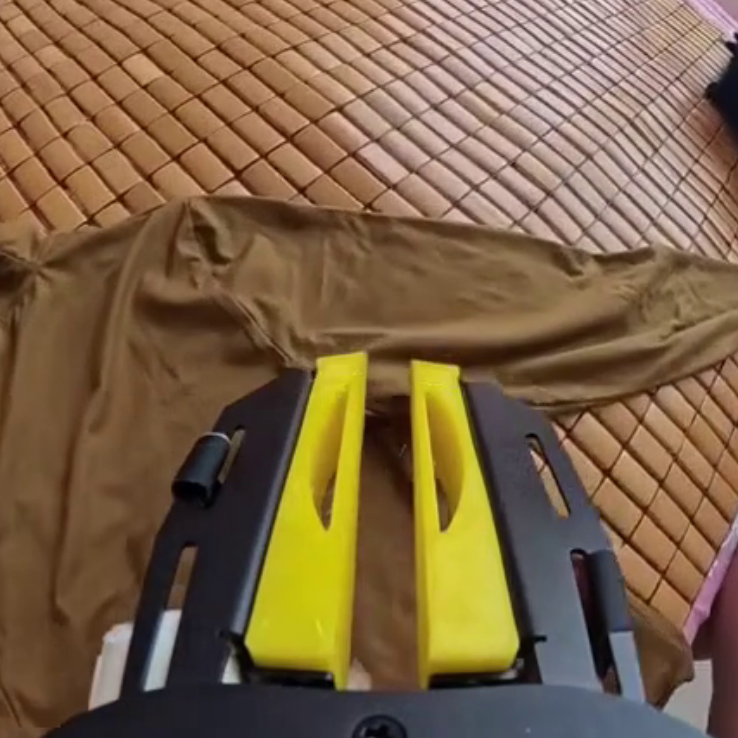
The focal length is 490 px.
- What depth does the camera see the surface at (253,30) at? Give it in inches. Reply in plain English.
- Looking through the camera, the surface at (253,30) is about 14.6 inches away.
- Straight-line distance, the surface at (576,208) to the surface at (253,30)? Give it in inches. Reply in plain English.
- The actual distance between the surface at (576,208) and the surface at (253,30) is close to 12.9 inches.
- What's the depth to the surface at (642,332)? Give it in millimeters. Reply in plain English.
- The z-distance from the camera to the surface at (642,332) is 338 millimeters.
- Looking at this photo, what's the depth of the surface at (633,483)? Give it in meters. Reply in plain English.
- In camera coordinates, the surface at (633,483) has a depth of 0.304 meters.
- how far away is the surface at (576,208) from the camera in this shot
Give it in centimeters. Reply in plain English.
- From the viewpoint of this photo, the surface at (576,208) is 37.0 centimeters away.
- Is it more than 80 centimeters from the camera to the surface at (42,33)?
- No.
